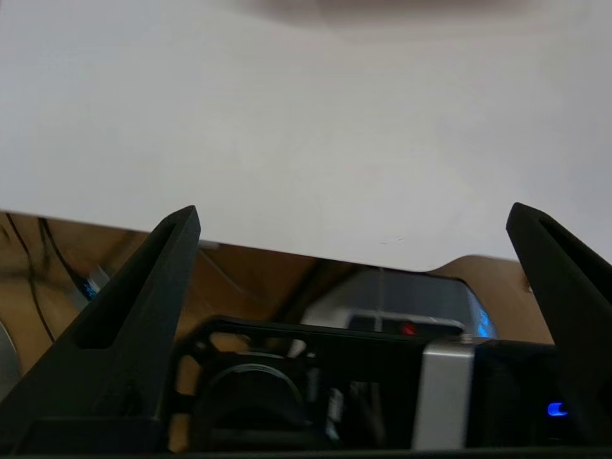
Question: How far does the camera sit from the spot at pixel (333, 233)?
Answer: 38 cm

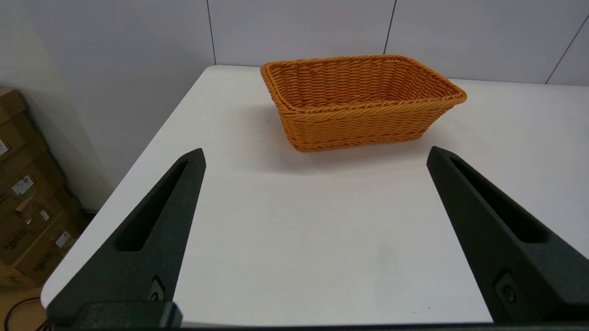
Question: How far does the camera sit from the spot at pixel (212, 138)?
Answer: 48 cm

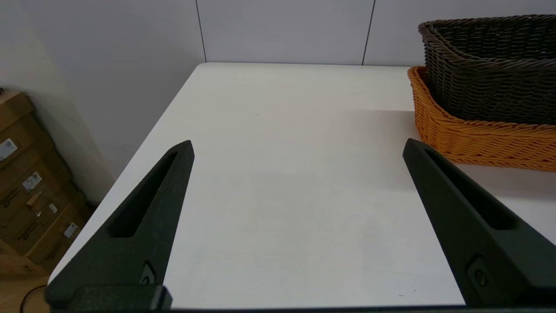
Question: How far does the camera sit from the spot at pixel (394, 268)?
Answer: 30 cm

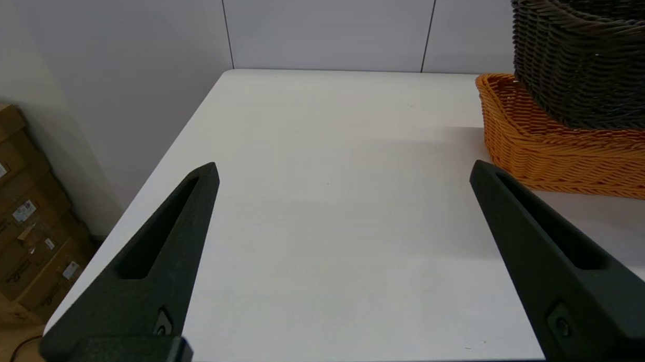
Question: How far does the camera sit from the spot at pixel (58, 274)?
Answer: 107 cm

